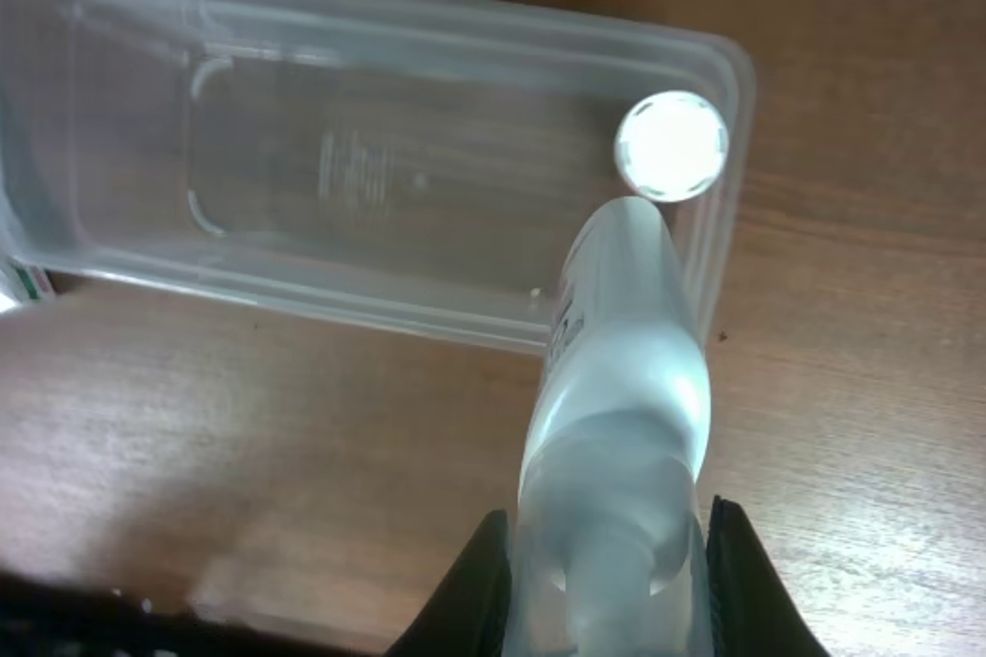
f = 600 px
Can I get the width of the white cap near [672, 134]? I need it in cm. Roughly is fine.
Answer: 4 centimetres.
